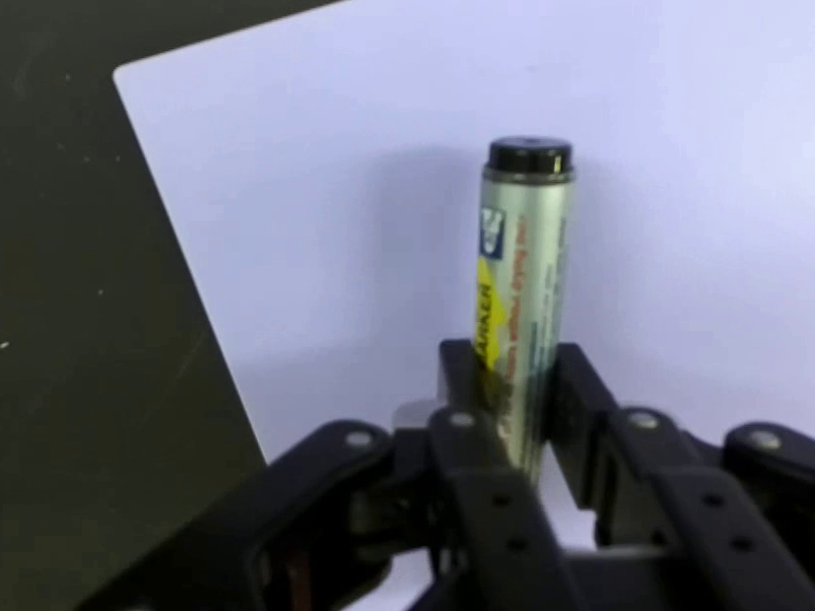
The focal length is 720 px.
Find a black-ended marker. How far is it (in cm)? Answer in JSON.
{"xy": [524, 268], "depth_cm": 14.6}
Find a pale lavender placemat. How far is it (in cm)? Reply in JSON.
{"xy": [747, 248], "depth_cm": 18.7}
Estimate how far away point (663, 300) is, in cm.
19.1
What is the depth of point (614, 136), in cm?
17.2
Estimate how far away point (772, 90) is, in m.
0.171
